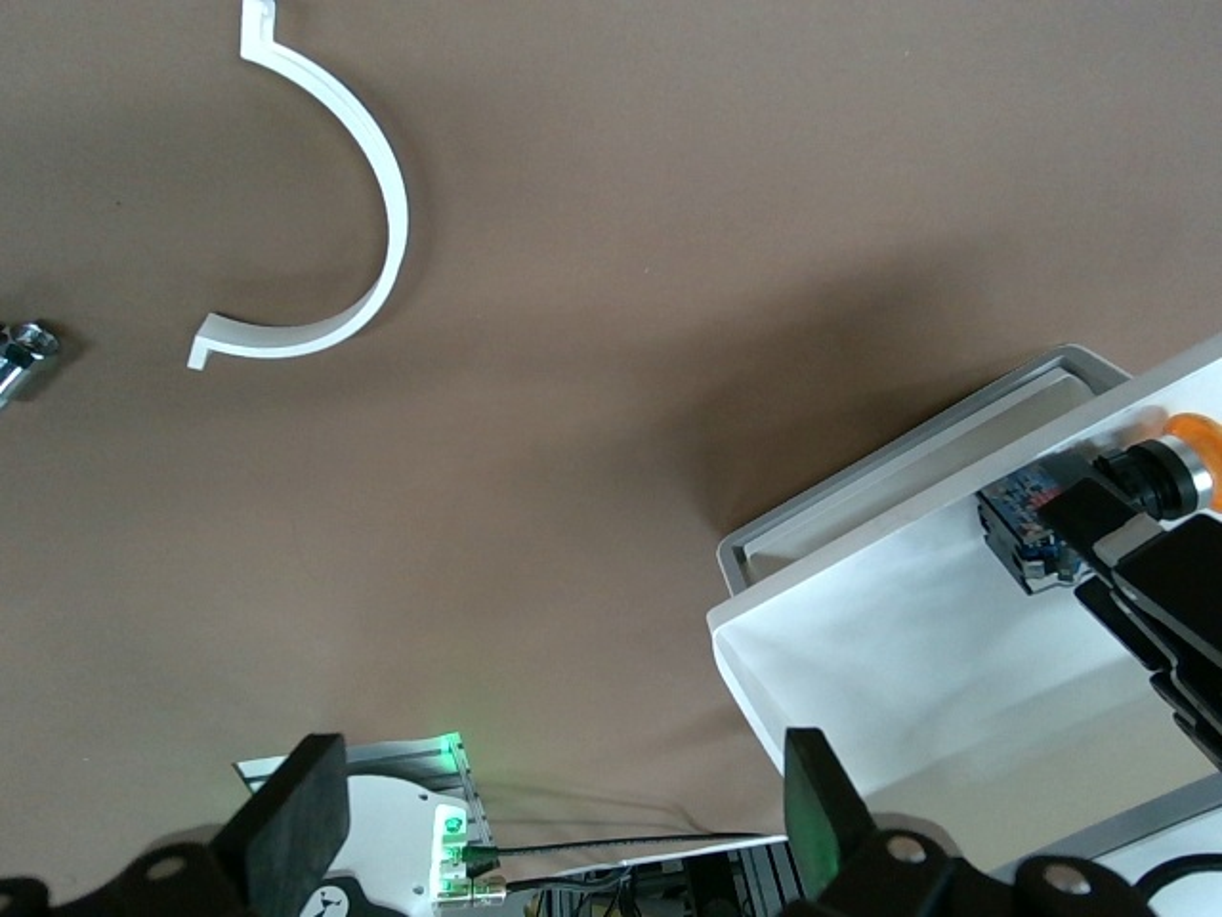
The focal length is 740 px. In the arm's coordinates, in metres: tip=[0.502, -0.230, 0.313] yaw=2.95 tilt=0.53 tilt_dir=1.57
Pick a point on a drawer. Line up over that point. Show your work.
Drawer: at (898, 669)
Going straight down, the gripper lands at: (535, 261)
Error right in the picture ≈ 0.154 m
Error up in the picture ≈ -0.133 m
Picture right, in the arm's axes = (cos(yaw), sin(yaw)) = (cos(2.95), sin(2.95)) = (-0.982, 0.190)
Picture up, in the arm's axes = (-sin(yaw), cos(yaw)) = (-0.190, -0.982)
Move = error right × picture right + error up × picture up = 0.154 × (-0.982, 0.190) + (-0.133) × (-0.190, -0.982) = (-0.126, 0.160) m
Goal = tip + move = (0.502, -0.230) + (-0.126, 0.160) = (0.376, -0.070) m
Length of the move = √((-0.126)² + 0.160²) = 0.204 m
Lined up already (within 0.02 m)? 0.204 ≥ 0.02, so no
